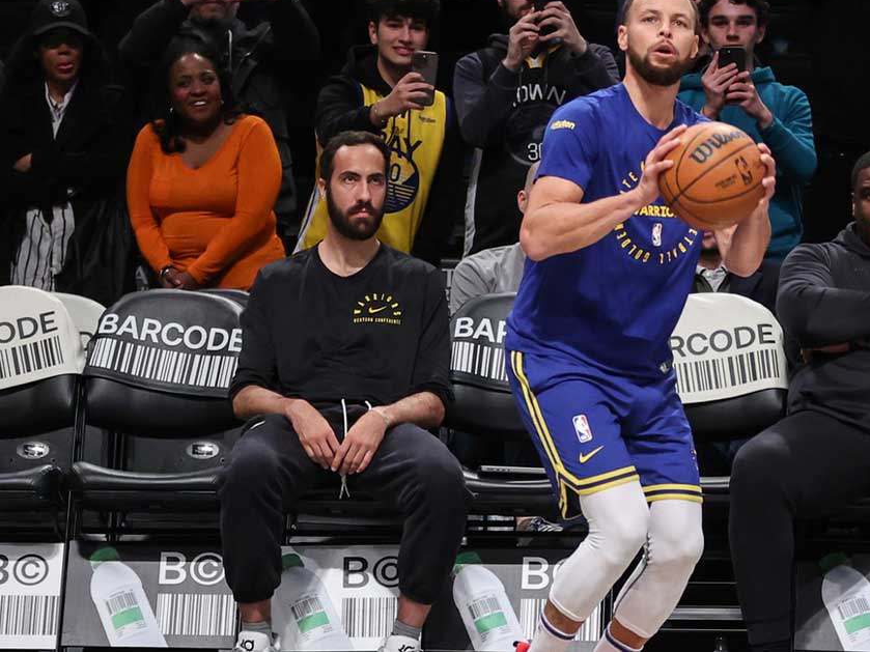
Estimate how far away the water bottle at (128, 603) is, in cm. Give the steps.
Opposite edges: (101, 548), (140, 647)
Real span ≈ 38.9 cm
Span in the image = √((140 − 101)² + (647 − 548)²) = 106 px
Focal length ≈ 3440 px
Distance from the camera = focal length × real span ÷ span in the image = 3440 × 38.9 ÷ 106 = 1262.4 cm
